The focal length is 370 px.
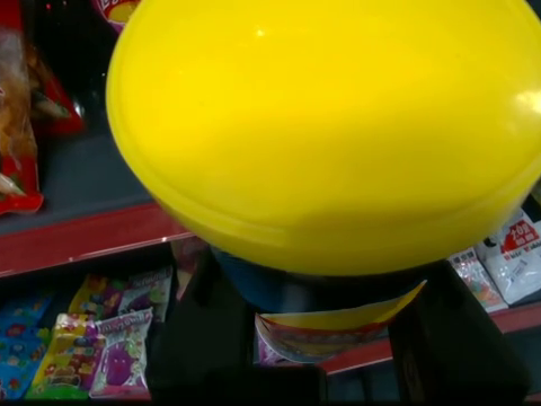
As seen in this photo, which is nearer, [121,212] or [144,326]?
[121,212]

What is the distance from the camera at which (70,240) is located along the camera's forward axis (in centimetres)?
33.7

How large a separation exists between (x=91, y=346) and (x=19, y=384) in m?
0.121

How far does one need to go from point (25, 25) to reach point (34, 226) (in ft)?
0.847

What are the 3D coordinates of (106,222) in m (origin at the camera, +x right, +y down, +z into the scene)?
(-0.144, 0.018, 0.327)

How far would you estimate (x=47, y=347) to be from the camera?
68.4cm

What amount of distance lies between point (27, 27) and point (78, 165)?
0.189 metres

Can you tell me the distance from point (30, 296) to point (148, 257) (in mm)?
249

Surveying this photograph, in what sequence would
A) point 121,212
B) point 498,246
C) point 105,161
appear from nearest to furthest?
point 121,212
point 105,161
point 498,246

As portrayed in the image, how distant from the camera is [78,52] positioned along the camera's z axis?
1.659ft

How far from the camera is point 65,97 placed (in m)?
0.467

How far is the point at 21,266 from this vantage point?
348 millimetres

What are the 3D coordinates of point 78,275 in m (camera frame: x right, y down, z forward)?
(-0.411, 0.157, 0.794)

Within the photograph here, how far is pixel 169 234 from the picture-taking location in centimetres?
32.3

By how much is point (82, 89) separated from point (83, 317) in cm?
44.6

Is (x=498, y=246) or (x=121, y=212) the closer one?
(x=121, y=212)

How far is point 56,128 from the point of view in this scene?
1.525 ft

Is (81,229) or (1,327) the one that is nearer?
(81,229)

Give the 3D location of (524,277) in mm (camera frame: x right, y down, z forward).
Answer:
(453, 134, 618)

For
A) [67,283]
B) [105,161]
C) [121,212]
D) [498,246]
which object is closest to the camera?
[121,212]

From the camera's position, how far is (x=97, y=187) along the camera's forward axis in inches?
14.09

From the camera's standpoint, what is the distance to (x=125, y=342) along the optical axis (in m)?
0.653

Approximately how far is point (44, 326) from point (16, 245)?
1.560 ft
